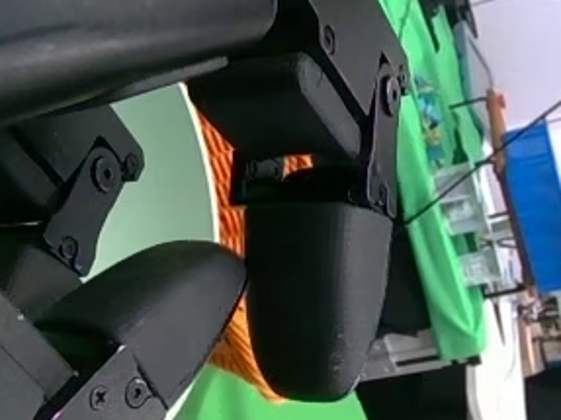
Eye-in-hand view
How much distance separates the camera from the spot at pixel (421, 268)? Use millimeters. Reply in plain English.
1078 mm from the camera.

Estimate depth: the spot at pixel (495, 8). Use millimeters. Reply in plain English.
1899 mm, roughly.

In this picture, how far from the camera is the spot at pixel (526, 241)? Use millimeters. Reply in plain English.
Depth: 1149 mm.

